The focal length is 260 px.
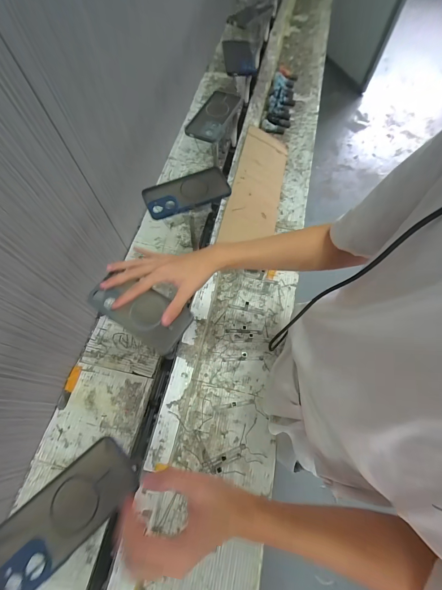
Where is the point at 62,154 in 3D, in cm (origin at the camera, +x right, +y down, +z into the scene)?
(-28.3, -25.0, 46.8)

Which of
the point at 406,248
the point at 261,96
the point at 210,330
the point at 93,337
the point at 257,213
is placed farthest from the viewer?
the point at 261,96

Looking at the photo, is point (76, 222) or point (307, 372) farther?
point (76, 222)

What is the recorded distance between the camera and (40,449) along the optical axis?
562 millimetres

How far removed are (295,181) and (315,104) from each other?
51.2cm

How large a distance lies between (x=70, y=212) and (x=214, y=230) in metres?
0.394

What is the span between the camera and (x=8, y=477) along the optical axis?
1.636 feet

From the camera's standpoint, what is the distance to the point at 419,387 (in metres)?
0.214

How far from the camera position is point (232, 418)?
649mm

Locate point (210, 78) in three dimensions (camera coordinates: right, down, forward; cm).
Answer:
(-4.8, -97.7, 118.4)

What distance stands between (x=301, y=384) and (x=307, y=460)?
0.446 ft

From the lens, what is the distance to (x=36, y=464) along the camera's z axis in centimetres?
54.9

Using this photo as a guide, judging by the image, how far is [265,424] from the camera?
0.645 metres

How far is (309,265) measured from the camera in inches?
17.00

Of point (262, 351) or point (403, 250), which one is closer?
point (403, 250)

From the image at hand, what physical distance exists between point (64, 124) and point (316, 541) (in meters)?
0.716

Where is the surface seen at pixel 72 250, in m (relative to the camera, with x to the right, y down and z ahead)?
(-0.313, -0.093, 0.551)

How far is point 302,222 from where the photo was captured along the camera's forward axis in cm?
91.7

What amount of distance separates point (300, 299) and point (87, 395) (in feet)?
2.088

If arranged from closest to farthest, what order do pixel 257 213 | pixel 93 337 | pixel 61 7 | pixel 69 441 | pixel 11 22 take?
pixel 11 22 → pixel 61 7 → pixel 69 441 → pixel 93 337 → pixel 257 213

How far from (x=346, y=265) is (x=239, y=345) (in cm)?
38.7

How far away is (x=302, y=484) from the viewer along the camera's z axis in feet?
1.765

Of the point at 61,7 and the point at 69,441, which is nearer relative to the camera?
the point at 61,7
